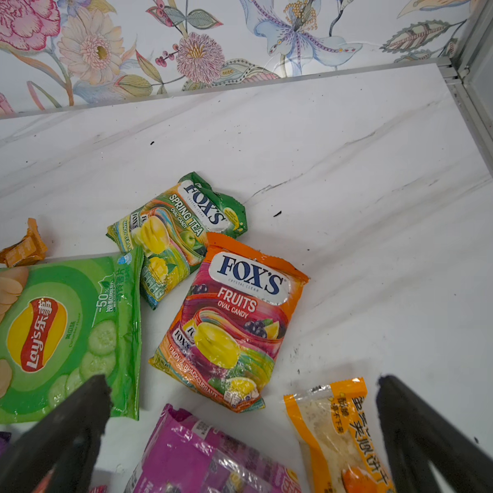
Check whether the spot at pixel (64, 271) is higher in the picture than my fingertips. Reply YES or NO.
YES
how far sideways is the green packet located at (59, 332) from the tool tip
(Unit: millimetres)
Left by 213 millimetres
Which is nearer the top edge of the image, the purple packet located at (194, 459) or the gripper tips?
The gripper tips
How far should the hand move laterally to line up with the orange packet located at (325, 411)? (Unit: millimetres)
Right by 75 millimetres
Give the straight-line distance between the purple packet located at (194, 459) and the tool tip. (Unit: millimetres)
~163 millimetres
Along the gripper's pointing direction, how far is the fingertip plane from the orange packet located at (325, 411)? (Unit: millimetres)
~94 millimetres
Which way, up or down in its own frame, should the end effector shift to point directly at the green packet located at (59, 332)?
Down
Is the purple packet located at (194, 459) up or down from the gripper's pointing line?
Down
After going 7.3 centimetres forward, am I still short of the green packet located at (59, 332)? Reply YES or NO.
YES
